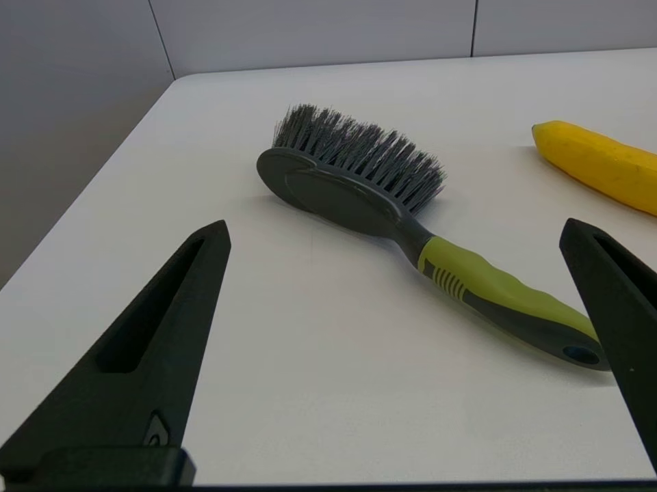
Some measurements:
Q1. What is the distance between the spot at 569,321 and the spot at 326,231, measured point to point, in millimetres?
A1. 172 millimetres.

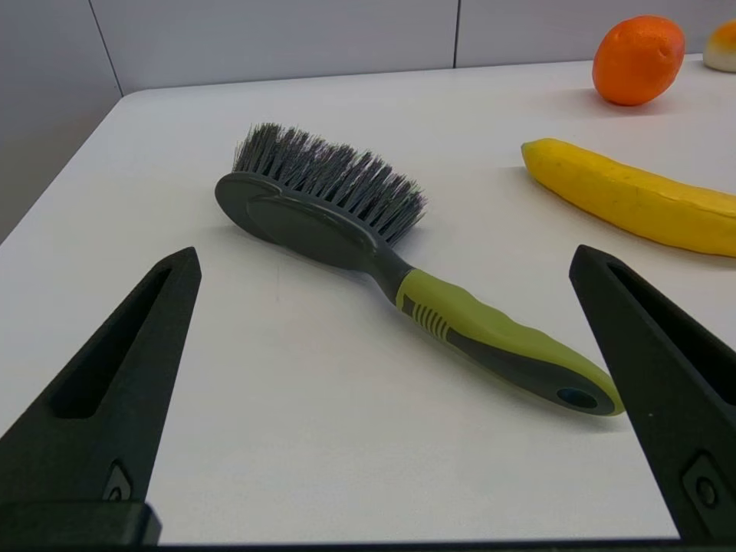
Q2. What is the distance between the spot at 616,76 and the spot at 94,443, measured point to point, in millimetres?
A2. 526 millimetres.

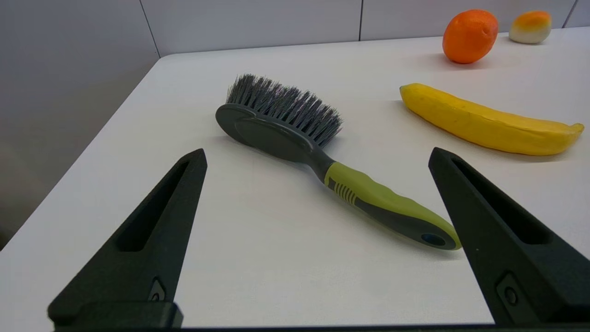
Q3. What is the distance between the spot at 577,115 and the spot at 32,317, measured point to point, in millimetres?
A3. 564 millimetres.

